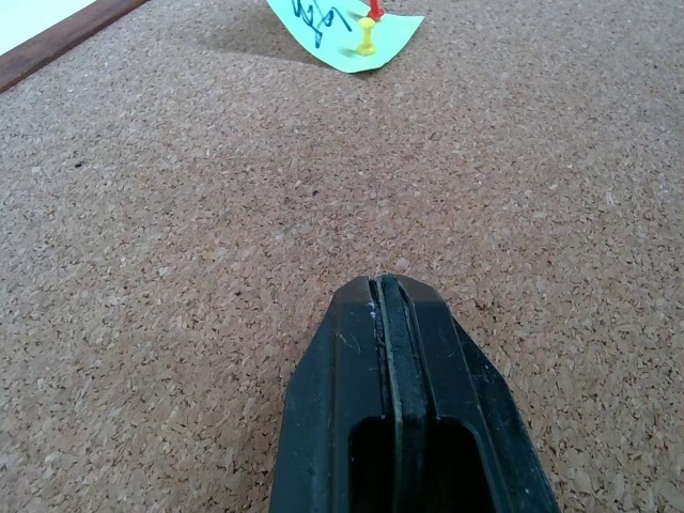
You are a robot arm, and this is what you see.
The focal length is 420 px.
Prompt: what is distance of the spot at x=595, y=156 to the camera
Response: 13.9 centimeters

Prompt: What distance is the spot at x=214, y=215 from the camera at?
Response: 12.5 centimeters

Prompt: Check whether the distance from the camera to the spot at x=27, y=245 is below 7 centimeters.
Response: nope

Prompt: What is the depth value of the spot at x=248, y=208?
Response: 12.6 centimeters

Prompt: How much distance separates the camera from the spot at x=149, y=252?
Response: 11.7 centimeters

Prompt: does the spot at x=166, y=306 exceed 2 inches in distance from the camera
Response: yep

